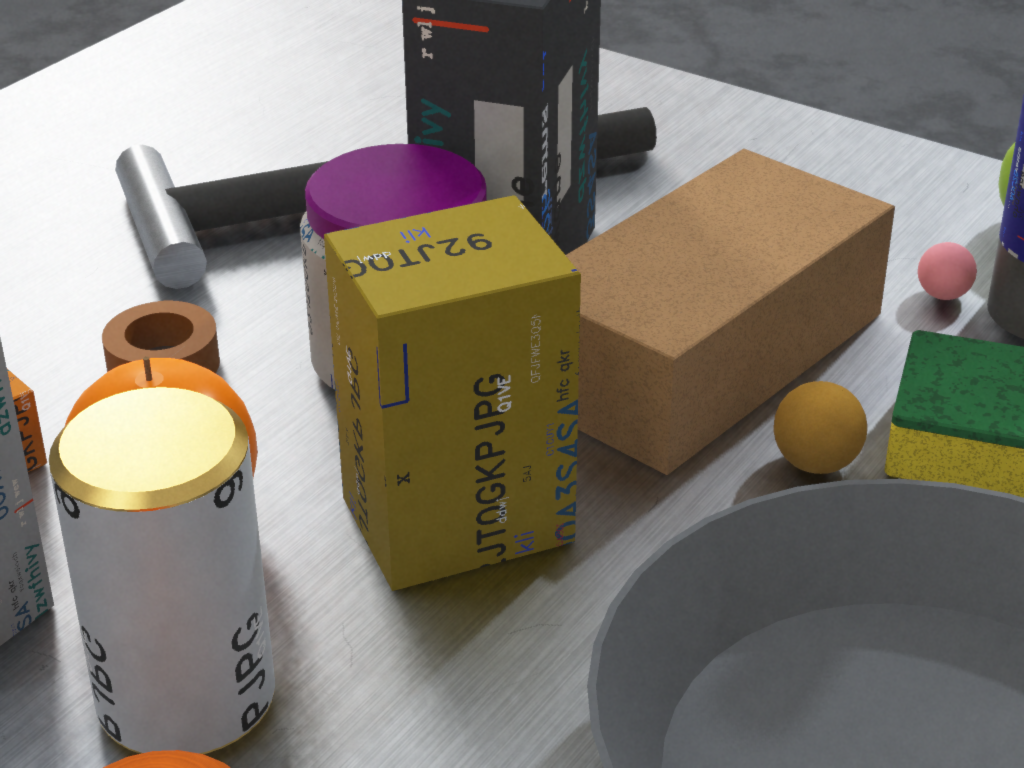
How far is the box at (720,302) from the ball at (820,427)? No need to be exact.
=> approx. 7 centimeters
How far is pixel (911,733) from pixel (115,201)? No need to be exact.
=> approx. 54 centimeters
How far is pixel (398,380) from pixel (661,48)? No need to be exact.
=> approx. 224 centimeters
